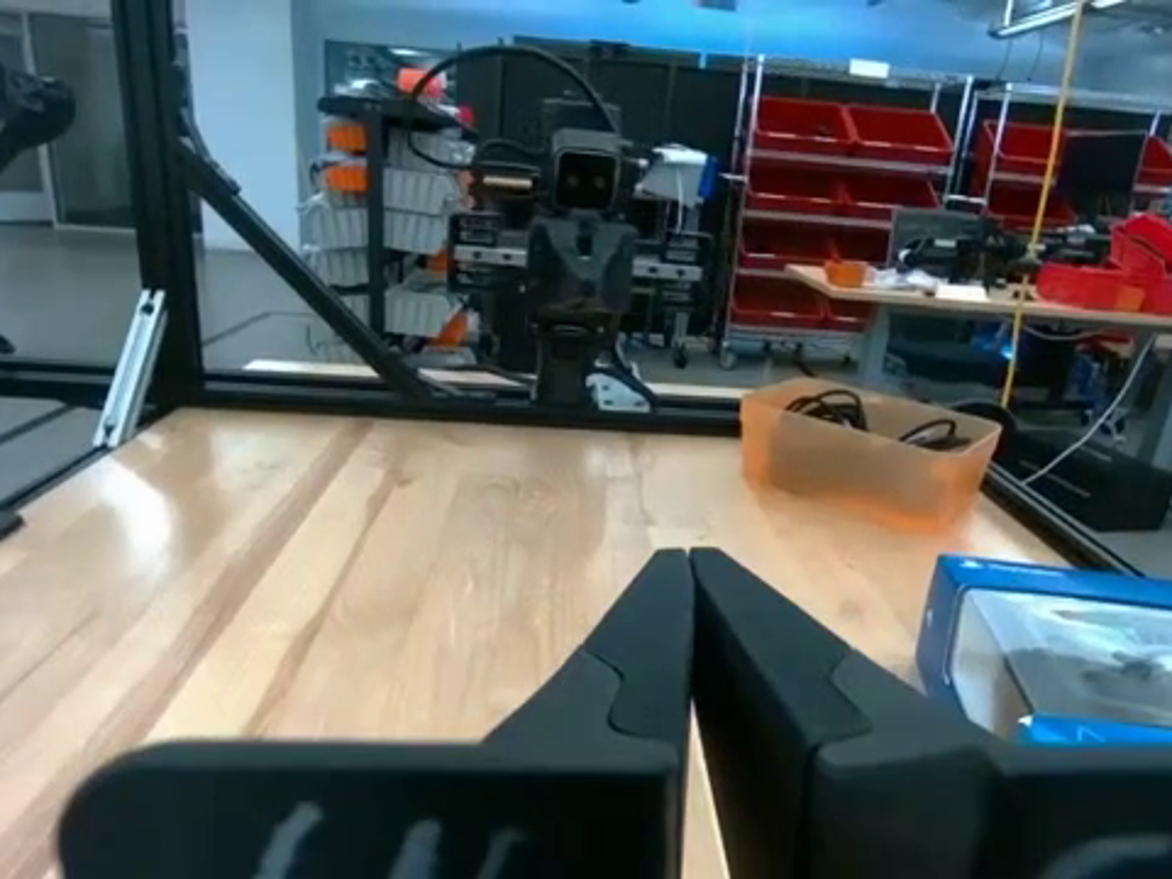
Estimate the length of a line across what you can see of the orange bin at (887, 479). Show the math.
Physical size ≈ 19.1 cm
Opposite edges: (743, 423), (980, 483)
Size in the image = √((980 - 743)² + (483 - 423)²) = 244 px
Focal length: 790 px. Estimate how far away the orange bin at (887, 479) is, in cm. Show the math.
Distance from the camera = focal length · physical size / size in the image = 790 · 19.1 / 244 = 61.8 cm
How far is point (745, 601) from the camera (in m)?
0.086
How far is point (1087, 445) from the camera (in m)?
2.923
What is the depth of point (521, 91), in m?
3.685
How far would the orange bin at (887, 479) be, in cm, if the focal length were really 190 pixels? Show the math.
Distance from the camera = focal length · physical size / size in the image = 190 · 19.1 / 244 = 14.9 cm
